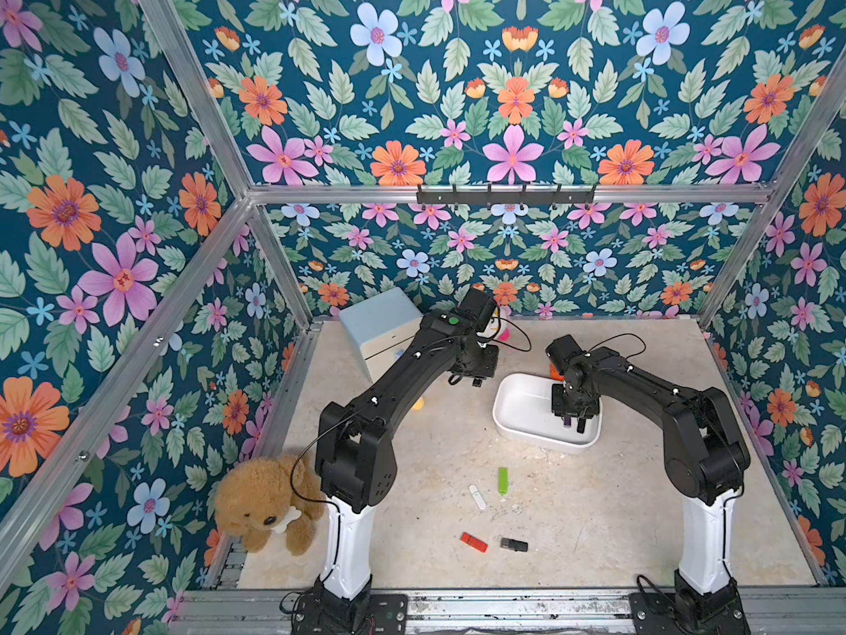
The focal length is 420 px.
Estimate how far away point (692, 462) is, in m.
0.539
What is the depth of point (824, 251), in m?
0.840
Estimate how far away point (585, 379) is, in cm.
74.4
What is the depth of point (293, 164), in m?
0.913
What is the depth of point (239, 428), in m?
0.964
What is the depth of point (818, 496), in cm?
86.1
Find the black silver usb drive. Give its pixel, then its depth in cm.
(509, 544), 83.3 cm
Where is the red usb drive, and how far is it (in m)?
(478, 544), 0.835 m
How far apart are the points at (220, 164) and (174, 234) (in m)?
0.219
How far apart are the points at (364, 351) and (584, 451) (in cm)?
55.8
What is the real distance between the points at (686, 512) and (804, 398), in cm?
50.3
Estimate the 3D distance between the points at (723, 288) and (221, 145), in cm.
126.5
